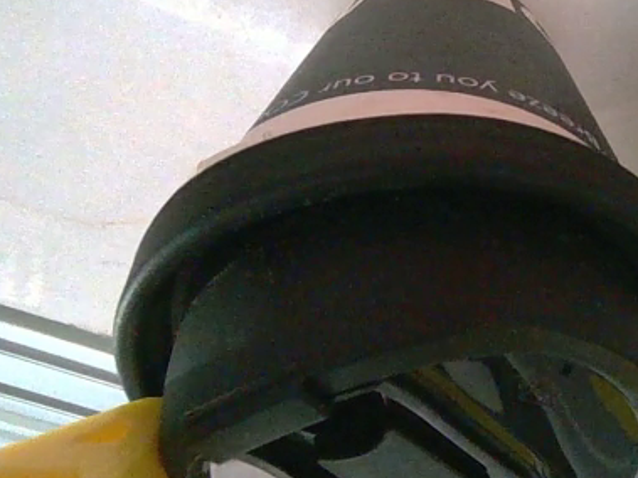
**Sorting detections by x descending, would the lid at pixel (423, 354) come after or before an object sitting exactly at the image centre? Return JSON.**
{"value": "before"}

**In top-left-origin pixel coordinates, would checking whether the y of the lid at pixel (423, 354) is below the y of the cup at pixel (423, 83) numerically return true? Return JSON.**
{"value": "no"}

